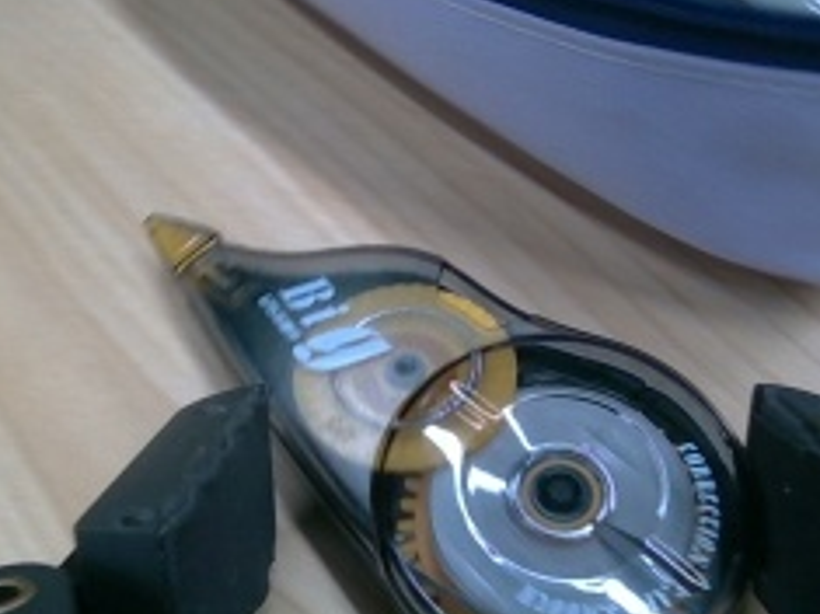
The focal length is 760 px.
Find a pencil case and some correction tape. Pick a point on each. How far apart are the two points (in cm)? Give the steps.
Pencil case: pixel (783, 130), depth ≈ 9.9 cm
Correction tape: pixel (514, 458), depth ≈ 8.5 cm
Difference in the image plane ≈ 5.6 cm
Depth difference = 9.9 - 8.5 = 1.4 cm
Distance = √(difference in the image plane² + depth difference²) = √(5.6² + 1.4²) = 5.8 cm
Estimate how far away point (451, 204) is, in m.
0.139
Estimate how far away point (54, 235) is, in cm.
13.5
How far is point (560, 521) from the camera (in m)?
0.082
